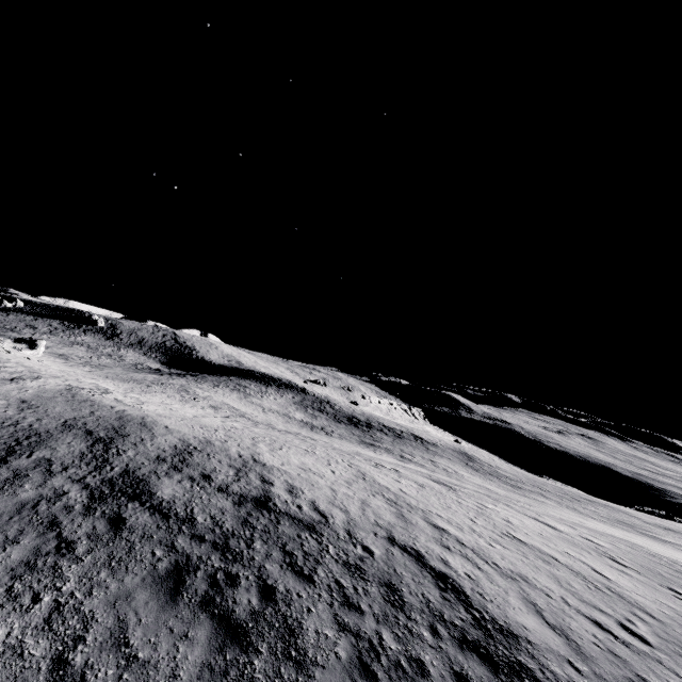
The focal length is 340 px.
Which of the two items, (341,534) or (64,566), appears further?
(341,534)

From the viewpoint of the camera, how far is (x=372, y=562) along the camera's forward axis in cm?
937

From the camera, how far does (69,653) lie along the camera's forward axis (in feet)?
17.3

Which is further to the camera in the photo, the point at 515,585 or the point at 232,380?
the point at 232,380

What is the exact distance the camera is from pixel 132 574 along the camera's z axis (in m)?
6.96

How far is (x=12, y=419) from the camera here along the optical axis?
11875 millimetres

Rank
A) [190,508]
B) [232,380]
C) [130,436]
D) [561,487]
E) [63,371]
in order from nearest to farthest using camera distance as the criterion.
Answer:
1. [190,508]
2. [130,436]
3. [63,371]
4. [561,487]
5. [232,380]

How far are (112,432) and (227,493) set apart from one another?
19.4 feet

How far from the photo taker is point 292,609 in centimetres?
710

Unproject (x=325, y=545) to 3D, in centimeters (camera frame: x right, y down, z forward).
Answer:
(-43, 572, 956)

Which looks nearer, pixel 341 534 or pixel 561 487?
pixel 341 534

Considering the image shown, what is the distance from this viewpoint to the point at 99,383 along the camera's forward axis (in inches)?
1390

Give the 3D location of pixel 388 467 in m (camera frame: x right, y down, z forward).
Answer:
(3.17, 8.44, 22.80)

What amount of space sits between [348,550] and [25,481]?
8.77 m

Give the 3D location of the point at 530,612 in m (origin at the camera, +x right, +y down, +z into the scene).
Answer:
(5.06, 7.25, 9.12)

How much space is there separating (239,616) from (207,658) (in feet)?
3.13

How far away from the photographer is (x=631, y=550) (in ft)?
60.7

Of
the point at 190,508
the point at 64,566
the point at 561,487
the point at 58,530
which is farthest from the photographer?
the point at 561,487

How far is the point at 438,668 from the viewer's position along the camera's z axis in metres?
6.60

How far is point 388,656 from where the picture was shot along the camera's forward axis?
21.6 feet

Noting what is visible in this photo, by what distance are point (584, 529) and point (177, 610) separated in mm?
24630

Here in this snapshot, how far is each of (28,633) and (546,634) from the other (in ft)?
35.2

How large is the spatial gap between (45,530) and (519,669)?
10539 mm
